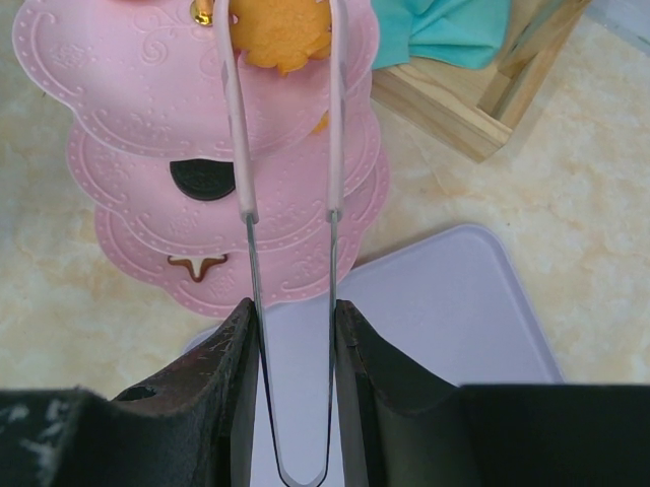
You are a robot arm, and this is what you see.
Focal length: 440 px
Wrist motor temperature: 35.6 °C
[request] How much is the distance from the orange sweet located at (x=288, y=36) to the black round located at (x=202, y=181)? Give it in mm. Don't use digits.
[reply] one hundred twenty-five millimetres
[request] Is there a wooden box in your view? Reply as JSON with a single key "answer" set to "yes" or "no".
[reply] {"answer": "yes"}
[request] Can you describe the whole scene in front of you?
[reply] I'm looking down at a tiered stand of pink scalloped plates holding a few small items, including an orange one, a dark round one and a brown and white one. My black gripper holds a pair of metal tongs with pale tips over the stand. A lilac tray and a wooden box with a teal cloth sit nearby on a beige marbled surface.
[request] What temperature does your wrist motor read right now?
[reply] 35.6 °C
